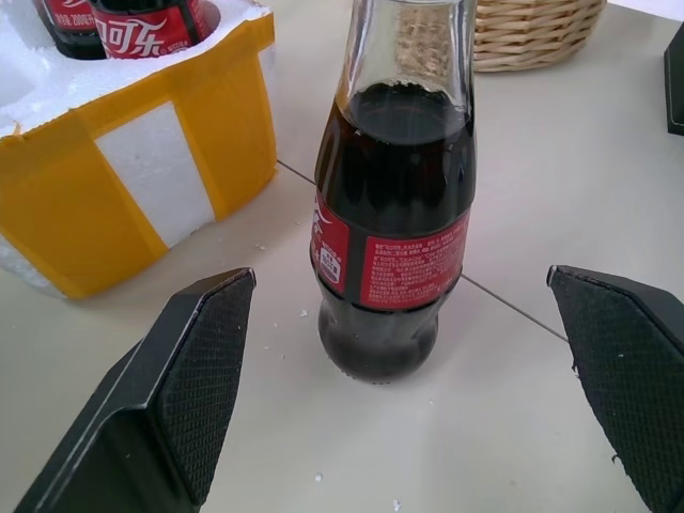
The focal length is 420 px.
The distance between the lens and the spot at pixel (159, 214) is 219 mm.
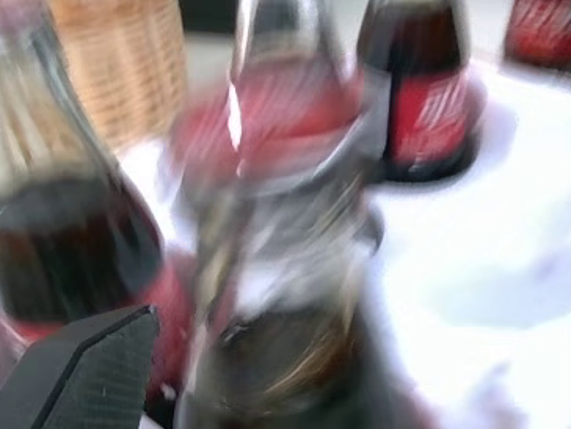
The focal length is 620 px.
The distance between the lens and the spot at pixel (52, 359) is 75 mm.
